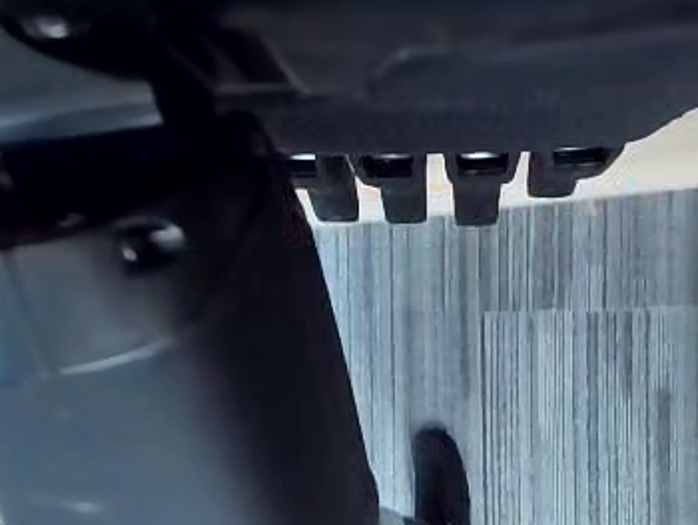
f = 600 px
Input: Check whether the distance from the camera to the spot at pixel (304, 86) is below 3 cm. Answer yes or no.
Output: no
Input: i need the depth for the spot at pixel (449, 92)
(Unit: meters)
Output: 0.063 m
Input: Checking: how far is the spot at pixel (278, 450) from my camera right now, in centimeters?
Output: 6.1 cm
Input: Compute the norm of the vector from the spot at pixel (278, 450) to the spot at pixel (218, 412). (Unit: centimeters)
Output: 0.8 cm
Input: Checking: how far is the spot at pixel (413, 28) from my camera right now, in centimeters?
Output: 5.3 cm
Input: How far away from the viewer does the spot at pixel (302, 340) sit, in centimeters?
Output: 6.6 cm
